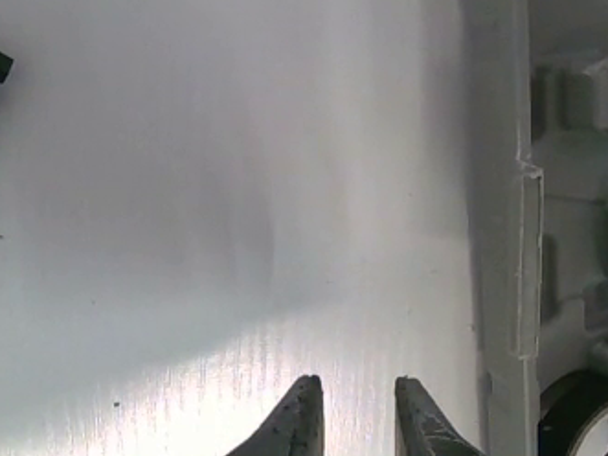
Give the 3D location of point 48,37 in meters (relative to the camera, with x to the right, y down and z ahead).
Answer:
(-0.047, -0.035, 0.141)

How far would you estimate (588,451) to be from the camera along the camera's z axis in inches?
7.72

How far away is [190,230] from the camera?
157 mm

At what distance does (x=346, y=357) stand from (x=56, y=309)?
0.070 meters

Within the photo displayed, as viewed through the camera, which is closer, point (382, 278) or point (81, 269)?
point (81, 269)

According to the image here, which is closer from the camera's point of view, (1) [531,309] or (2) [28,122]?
(2) [28,122]

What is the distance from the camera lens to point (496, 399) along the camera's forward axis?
188mm

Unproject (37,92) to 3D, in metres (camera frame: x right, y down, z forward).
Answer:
(-0.049, -0.025, 0.141)

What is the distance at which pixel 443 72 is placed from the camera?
17.6 centimetres

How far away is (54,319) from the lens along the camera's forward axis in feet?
0.489

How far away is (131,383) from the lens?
0.517 feet

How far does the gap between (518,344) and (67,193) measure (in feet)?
0.359

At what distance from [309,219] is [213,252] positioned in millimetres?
24

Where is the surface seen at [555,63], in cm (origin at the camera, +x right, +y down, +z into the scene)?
(6.2, -4.1, 17.7)

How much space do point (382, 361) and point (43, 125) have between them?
0.097m

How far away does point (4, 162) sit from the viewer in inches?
5.55

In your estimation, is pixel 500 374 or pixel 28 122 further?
pixel 500 374

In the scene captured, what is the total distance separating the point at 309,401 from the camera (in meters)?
0.126

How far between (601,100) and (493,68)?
1.09 inches

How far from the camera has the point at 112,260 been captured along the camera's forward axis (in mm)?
152

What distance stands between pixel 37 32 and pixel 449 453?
0.345ft
